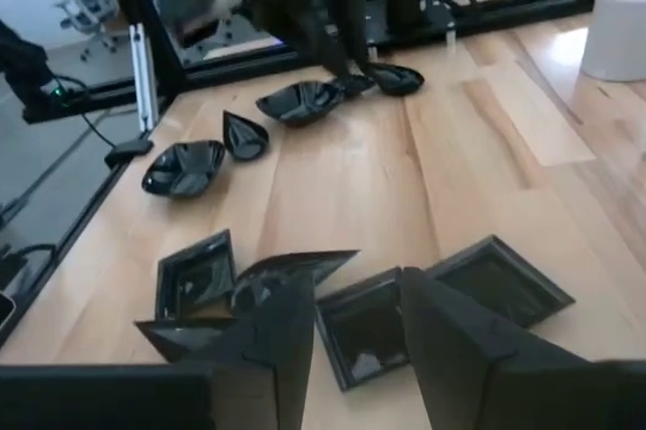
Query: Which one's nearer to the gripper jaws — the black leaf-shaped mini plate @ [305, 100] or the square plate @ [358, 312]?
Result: Nearer: the square plate
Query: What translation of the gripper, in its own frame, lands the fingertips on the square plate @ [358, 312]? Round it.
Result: Go 0.01 m right, 0.09 m down and 0.11 m forward.
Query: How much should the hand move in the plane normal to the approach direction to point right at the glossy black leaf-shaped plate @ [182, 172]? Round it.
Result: Shift 0.16 m left and 0.04 m down.
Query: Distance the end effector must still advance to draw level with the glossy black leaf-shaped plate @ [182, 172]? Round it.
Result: 0.29 m forward.
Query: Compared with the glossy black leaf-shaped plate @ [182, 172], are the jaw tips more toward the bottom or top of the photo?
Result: The jaw tips are closer to the bottom edge than the glossy black leaf-shaped plate @ [182, 172].
